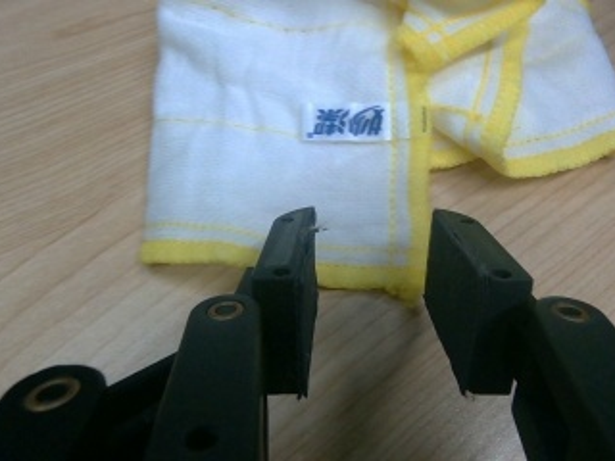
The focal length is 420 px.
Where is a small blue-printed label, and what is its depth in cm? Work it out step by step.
Pixel: (352, 121)
Edge pixels: (304, 122), (389, 122)
Size in pixels = 389 − 304 = 85 px
Actual size ≈ 2.6 cm
Distance = focal length × actual size ÷ size in pixels = 420 × 2.6 ÷ 85 = 12.8 cm
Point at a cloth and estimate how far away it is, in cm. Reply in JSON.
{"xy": [308, 87], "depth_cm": 13.6}
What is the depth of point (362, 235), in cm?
12.2
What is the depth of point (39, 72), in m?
0.159
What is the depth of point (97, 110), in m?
0.150
